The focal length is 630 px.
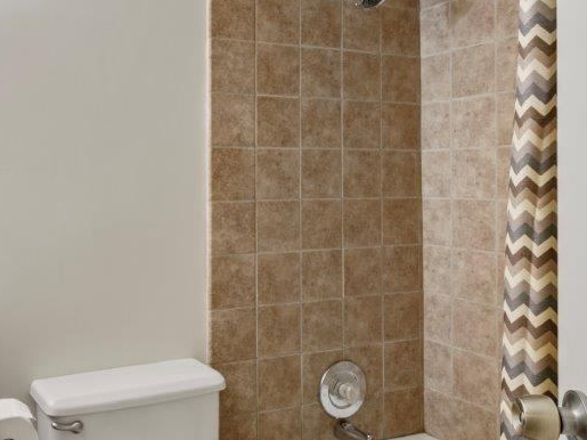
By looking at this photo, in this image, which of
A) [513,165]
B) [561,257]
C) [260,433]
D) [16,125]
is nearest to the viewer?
[561,257]

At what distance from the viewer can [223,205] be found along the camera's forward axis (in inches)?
79.4

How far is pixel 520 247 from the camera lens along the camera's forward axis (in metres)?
0.97

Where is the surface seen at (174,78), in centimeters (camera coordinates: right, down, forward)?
(-38, -45, 191)

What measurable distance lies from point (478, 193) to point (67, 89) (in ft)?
4.56

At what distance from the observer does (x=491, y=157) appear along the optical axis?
2218mm

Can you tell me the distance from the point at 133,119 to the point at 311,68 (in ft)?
2.17

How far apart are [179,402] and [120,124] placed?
2.71ft

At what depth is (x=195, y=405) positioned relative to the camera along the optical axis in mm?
1822

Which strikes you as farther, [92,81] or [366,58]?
[366,58]

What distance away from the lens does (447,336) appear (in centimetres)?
243

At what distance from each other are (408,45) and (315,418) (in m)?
1.37

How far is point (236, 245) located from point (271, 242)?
0.43 feet

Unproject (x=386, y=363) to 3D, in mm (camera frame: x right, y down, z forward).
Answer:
(301, 502, 2428)

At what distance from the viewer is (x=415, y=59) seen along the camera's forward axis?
243 centimetres

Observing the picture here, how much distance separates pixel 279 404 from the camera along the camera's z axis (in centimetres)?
217

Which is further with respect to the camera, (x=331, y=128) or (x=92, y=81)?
(x=331, y=128)

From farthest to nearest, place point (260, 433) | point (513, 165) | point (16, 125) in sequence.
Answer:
point (260, 433)
point (16, 125)
point (513, 165)

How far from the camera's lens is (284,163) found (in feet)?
6.98

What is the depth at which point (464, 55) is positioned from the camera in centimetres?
229

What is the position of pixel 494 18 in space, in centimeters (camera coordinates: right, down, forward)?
(62, -66, 217)

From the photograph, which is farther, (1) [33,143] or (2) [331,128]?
(2) [331,128]

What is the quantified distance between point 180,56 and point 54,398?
1073 millimetres
